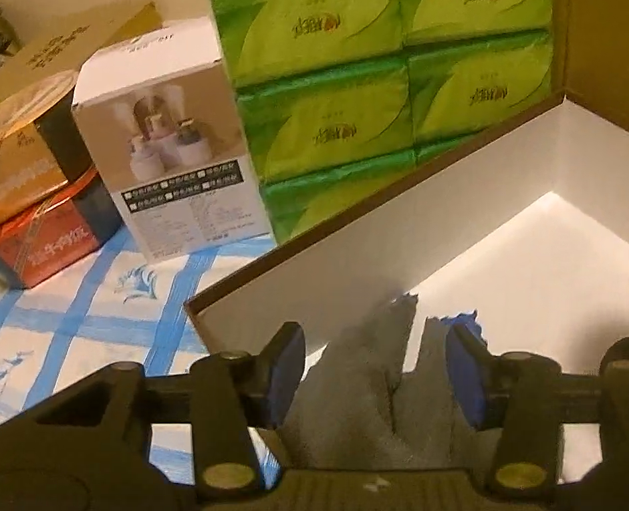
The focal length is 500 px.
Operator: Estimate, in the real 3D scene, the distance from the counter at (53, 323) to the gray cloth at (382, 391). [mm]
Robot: 334
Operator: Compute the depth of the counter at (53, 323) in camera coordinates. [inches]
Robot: 17.6
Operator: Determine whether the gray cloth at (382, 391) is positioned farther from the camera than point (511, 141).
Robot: no
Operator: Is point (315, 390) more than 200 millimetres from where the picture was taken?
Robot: yes
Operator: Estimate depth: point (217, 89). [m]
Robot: 0.368
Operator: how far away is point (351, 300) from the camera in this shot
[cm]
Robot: 36.1
